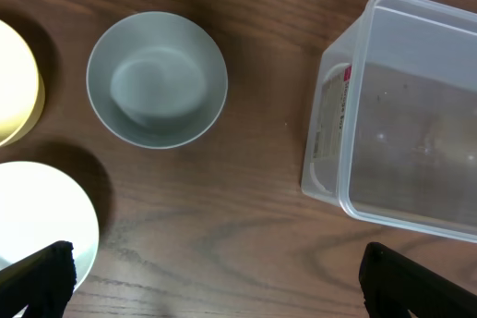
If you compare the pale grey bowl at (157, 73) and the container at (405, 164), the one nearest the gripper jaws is the pale grey bowl.
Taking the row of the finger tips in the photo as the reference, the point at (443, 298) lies below it.
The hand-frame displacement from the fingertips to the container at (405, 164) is 219 mm to the right, 89 mm down and 227 mm forward.
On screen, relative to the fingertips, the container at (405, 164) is higher.
